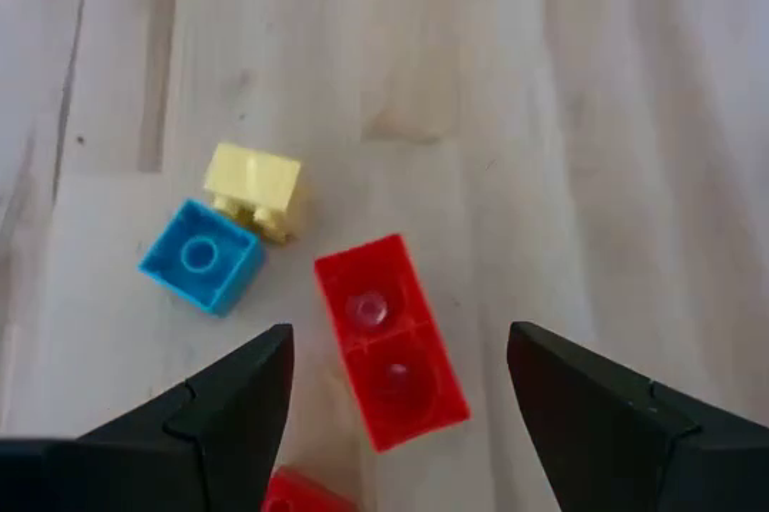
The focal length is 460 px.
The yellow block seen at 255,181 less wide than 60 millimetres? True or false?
true

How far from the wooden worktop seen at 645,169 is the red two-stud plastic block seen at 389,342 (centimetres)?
14.7 centimetres

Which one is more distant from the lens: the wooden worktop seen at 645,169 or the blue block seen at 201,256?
the wooden worktop

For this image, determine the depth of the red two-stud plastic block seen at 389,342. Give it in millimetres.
145 millimetres

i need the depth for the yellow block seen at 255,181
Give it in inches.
6.5 inches

